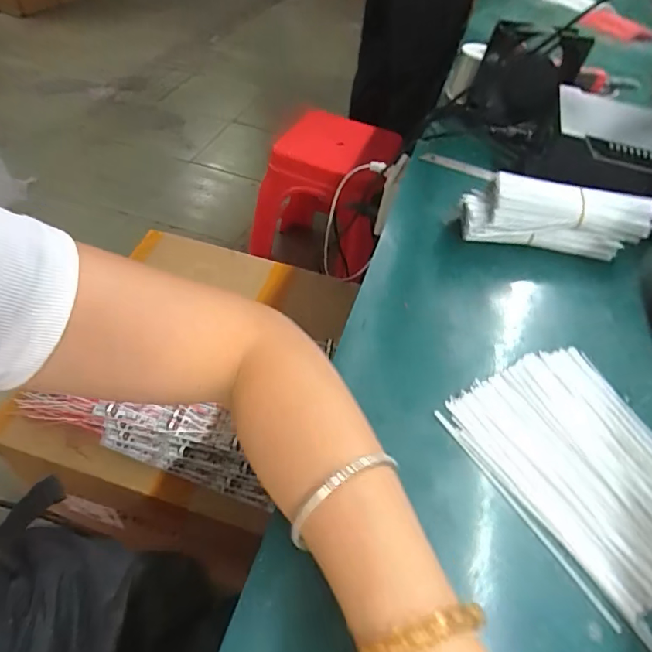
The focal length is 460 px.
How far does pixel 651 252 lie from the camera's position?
1.535ft

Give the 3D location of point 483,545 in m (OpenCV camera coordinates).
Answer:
(0.089, 0.124, 0.284)

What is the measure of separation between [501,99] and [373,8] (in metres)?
0.537

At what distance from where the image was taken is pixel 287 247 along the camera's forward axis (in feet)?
5.047

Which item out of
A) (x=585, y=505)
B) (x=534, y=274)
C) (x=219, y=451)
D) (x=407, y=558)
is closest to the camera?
(x=407, y=558)

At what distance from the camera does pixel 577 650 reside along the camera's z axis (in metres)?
0.259

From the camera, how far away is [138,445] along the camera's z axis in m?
0.553

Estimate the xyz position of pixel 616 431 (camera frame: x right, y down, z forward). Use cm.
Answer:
(19.4, 6.9, 33.3)

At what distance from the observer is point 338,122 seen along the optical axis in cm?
105.7

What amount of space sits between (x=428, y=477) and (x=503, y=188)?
26.1 centimetres

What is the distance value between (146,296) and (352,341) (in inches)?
6.94

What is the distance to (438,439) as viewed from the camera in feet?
1.058

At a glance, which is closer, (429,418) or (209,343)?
(209,343)

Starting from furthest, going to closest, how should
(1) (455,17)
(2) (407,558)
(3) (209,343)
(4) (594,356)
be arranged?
(1) (455,17) → (4) (594,356) → (3) (209,343) → (2) (407,558)

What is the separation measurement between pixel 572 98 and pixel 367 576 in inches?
18.31

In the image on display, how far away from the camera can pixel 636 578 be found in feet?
0.914

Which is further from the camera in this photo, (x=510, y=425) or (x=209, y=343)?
(x=510, y=425)

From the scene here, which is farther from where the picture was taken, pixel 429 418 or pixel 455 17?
pixel 455 17

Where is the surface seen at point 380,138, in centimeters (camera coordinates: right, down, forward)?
(12.2, -43.9, 105.8)

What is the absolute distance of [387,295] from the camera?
39.8cm

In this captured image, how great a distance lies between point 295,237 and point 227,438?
3.488 feet

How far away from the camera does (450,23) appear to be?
1053 millimetres

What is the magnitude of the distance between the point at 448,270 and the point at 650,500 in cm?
21.9
